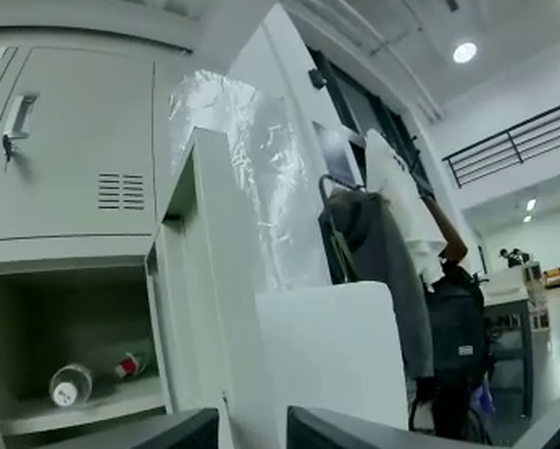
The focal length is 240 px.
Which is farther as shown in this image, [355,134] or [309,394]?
[355,134]

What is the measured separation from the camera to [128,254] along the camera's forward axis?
313 millimetres

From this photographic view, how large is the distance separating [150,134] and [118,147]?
68 mm

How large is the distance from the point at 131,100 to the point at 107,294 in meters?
0.501

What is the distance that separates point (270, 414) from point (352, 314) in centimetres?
42.5

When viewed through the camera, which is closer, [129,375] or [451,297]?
[129,375]

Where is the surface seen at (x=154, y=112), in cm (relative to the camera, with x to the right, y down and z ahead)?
(-23.6, -22.9, 44.3)

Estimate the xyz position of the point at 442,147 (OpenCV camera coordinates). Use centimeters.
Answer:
(391.8, -201.6, 558.0)

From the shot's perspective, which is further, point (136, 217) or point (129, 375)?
point (129, 375)

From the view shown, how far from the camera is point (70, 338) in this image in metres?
0.468

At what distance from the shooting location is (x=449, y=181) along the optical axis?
5073 mm

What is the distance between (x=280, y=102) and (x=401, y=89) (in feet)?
18.043

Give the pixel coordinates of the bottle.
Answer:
[68,386]

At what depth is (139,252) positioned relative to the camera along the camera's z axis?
324 millimetres

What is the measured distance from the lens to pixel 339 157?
1836 mm

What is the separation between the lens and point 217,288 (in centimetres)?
11.1

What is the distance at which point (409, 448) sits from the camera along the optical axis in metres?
0.044

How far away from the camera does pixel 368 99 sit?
480.6cm
